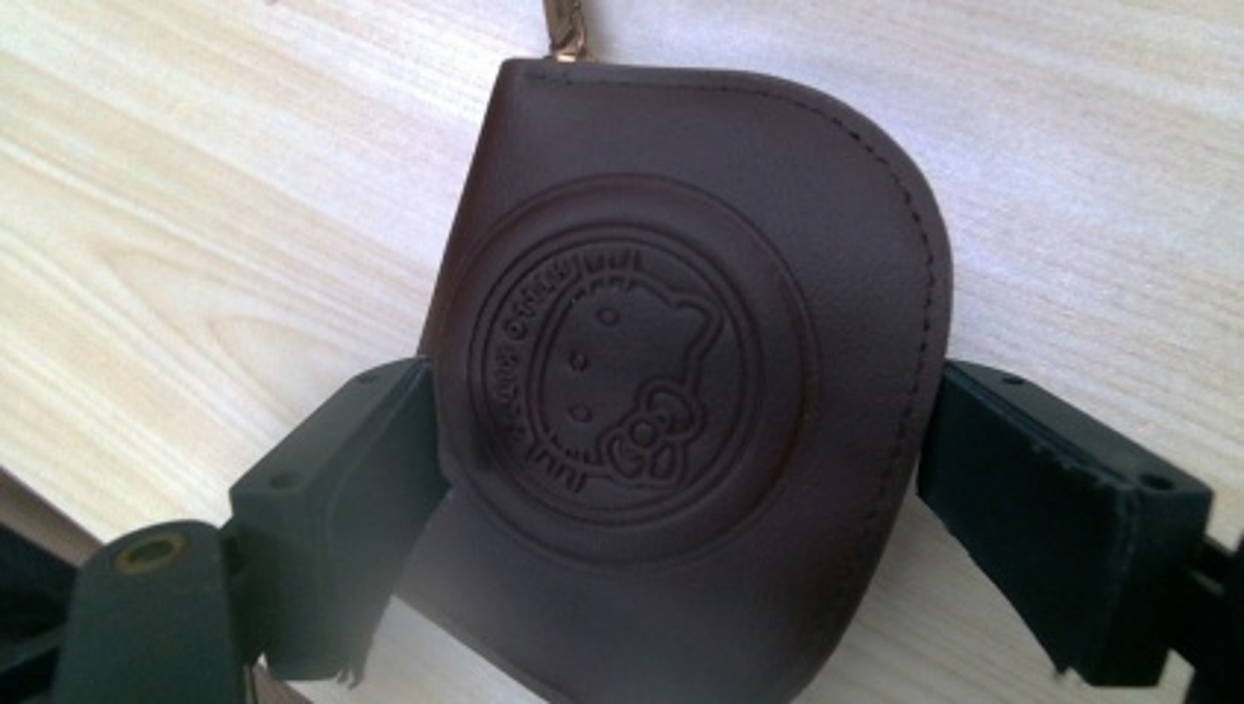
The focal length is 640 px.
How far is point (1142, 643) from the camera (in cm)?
6.2
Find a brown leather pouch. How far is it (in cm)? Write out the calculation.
Pixel: (685, 335)
Edge pixels: (426, 330), (912, 451)
Apparent span = √((912 - 426)² + (451 - 330)²) = 501 px
Physical span ≈ 8.3 cm
Distance from the camera = focal length · physical span / apparent span = 640 · 8.3 / 501 = 10.6 cm
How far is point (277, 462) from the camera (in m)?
0.07
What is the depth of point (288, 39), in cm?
15.0
